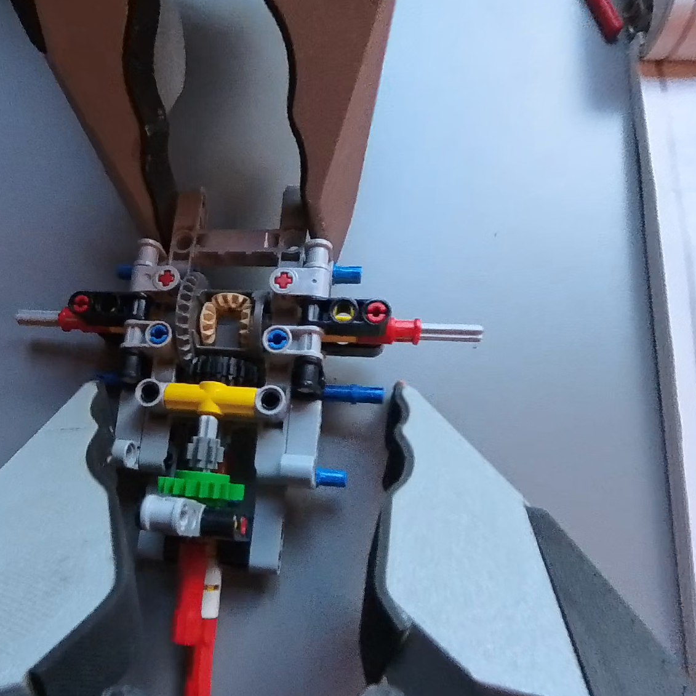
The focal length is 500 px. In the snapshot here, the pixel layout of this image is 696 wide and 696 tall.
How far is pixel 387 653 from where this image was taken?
2.69 inches

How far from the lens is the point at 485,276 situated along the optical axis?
0.585 feet

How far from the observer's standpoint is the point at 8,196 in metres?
0.167

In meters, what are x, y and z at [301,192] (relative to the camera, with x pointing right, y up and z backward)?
(-0.014, 0.040, -0.141)

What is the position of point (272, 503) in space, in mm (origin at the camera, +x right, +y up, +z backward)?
(-21, -42, -128)

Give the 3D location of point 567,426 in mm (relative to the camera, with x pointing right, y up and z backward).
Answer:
(63, -26, -162)

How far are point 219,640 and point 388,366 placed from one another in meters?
0.096

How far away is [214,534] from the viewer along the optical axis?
10.9cm

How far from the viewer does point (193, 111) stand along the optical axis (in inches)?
7.46

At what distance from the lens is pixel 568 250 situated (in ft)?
0.609

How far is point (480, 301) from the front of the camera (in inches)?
6.88

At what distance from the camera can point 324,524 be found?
0.460ft

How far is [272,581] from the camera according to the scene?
13.1 cm
